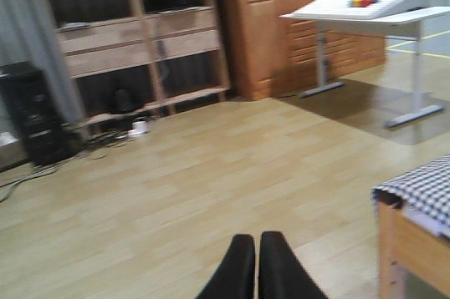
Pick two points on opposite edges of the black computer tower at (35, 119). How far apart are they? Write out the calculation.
True span ≈ 70.2 cm
Endpoints: (13, 63), (53, 163)
Apparent span = √((53 − 13)² + (163 − 63)²) = 108 px
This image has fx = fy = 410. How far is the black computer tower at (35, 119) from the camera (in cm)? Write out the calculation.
Depth = focal length × true span ÷ apparent span = 410 × 70.2 ÷ 108 = 266.5 cm
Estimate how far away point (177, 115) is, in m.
3.350
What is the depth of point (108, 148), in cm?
286.2
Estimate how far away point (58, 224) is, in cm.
200.5
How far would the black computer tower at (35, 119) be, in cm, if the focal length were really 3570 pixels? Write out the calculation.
Depth = focal length × true span ÷ apparent span = 3570 × 70.2 ÷ 108 = 2320.5 cm
